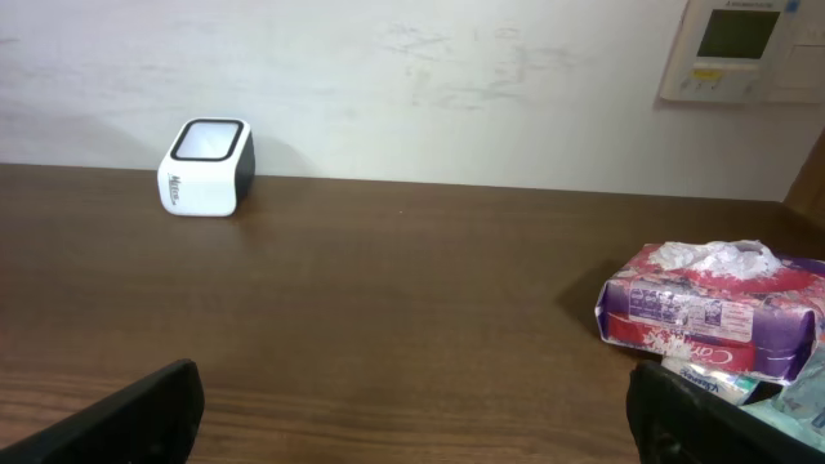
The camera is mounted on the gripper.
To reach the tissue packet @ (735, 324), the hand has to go right.
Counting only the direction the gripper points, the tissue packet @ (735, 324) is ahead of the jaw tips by 15.0 centimeters.
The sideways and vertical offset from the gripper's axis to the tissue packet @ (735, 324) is 21.2 centimeters right and 9.7 centimeters down.
